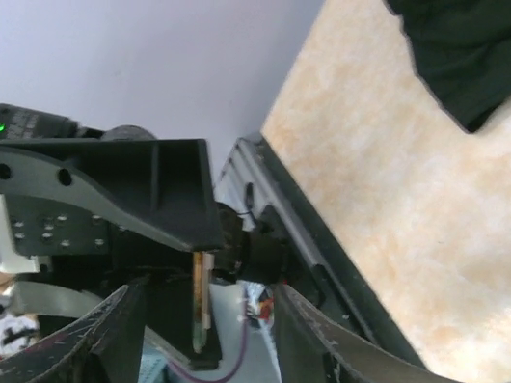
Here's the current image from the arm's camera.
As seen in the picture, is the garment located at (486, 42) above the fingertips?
Yes
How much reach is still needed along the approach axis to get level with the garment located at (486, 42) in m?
Approx. 0.241 m
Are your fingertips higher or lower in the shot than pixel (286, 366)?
Higher
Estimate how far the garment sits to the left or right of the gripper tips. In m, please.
Right by 0.214 m
